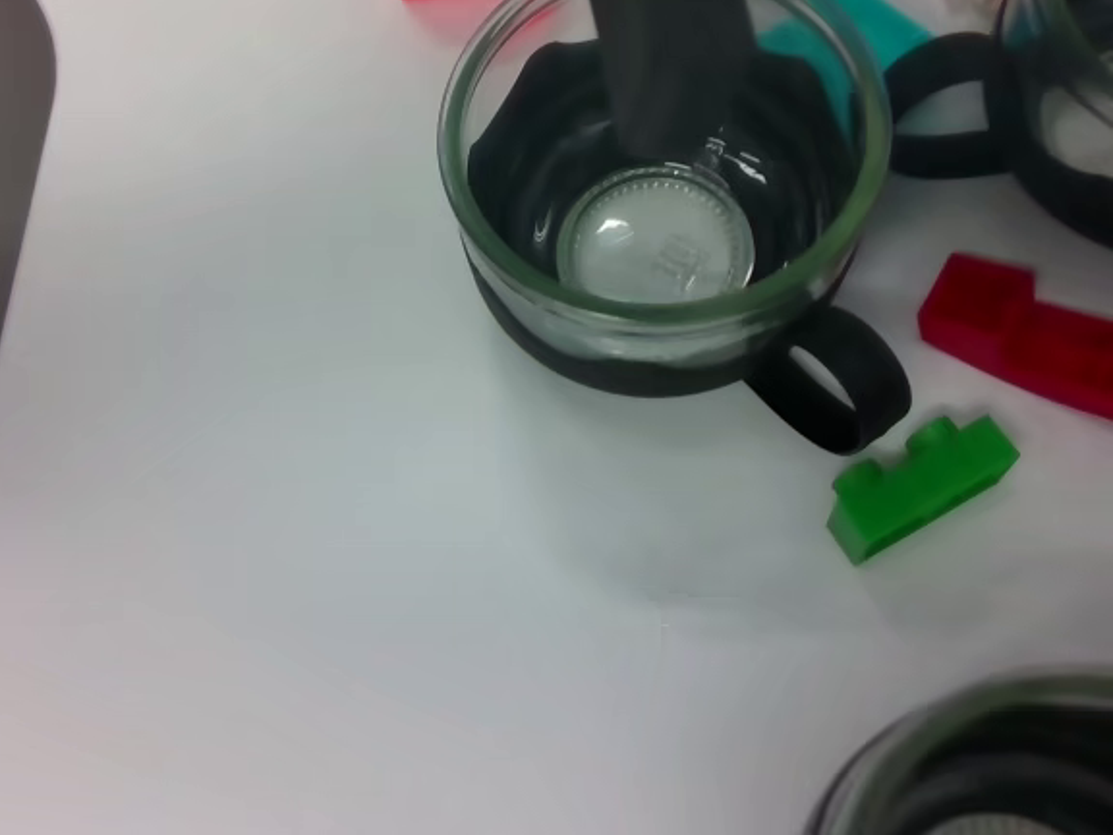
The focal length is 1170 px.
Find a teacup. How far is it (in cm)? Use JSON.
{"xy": [663, 236], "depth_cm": 24.3}
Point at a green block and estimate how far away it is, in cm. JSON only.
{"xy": [924, 486], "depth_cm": 20.7}
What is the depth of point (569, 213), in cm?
24.2
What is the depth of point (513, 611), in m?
0.22
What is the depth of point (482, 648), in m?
0.22
